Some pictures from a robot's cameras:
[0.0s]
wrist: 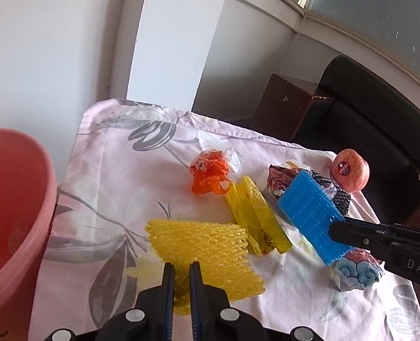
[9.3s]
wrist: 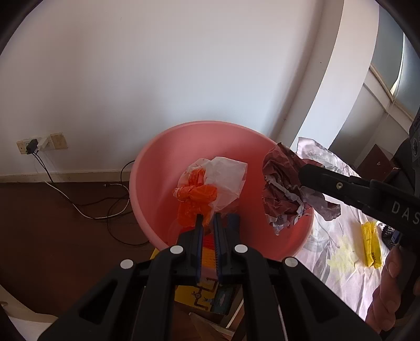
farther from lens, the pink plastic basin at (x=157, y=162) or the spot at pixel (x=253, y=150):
the spot at pixel (x=253, y=150)
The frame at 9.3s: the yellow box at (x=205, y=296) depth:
11 inches
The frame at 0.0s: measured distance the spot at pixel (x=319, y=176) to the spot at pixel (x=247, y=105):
53 inches
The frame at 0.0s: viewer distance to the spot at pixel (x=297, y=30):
52 inches
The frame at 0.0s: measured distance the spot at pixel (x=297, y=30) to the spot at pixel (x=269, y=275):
64 inches
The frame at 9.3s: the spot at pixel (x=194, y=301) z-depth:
10 inches
